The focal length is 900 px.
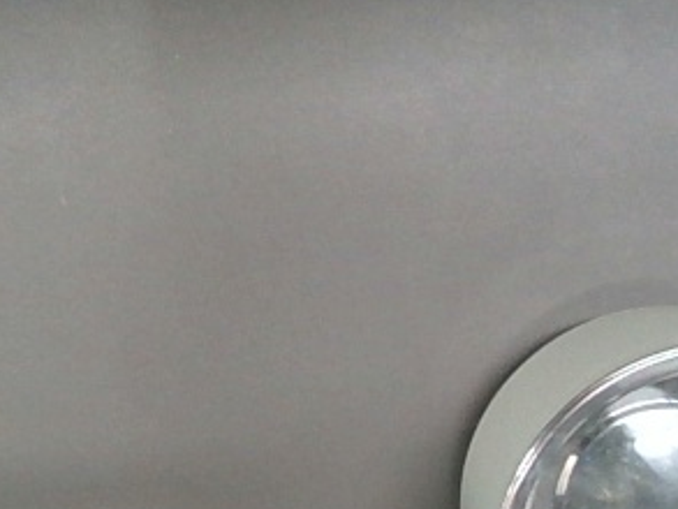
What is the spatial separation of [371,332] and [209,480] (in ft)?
0.484

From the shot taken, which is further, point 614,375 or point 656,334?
point 656,334

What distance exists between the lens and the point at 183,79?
57.4 cm

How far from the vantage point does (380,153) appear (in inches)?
22.78

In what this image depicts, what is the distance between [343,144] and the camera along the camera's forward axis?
0.578 m

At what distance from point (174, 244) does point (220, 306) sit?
5.0 centimetres

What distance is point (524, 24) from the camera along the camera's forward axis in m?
0.576

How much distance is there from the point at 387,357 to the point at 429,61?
0.617ft

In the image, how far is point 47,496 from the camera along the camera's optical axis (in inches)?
23.06

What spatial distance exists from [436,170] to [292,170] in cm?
9.1

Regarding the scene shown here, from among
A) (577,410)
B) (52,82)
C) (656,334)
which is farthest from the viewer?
(52,82)

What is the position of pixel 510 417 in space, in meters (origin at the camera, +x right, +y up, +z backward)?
(0.101, -0.097, -0.526)

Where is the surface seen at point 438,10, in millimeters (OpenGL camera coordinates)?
(61, 149, -575)

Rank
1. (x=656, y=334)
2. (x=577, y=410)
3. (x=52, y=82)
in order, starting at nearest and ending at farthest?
(x=577, y=410) < (x=656, y=334) < (x=52, y=82)

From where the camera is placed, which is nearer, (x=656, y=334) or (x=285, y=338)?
(x=656, y=334)

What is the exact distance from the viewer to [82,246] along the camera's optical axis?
0.578m

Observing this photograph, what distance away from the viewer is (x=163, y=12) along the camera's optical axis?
572 millimetres

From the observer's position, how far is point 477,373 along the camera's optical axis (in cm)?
58.7

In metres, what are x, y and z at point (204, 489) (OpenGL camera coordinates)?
(-0.090, -0.158, -0.587)

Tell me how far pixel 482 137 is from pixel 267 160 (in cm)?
13.6

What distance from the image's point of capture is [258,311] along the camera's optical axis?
0.582 m

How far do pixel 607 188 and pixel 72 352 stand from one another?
361 mm
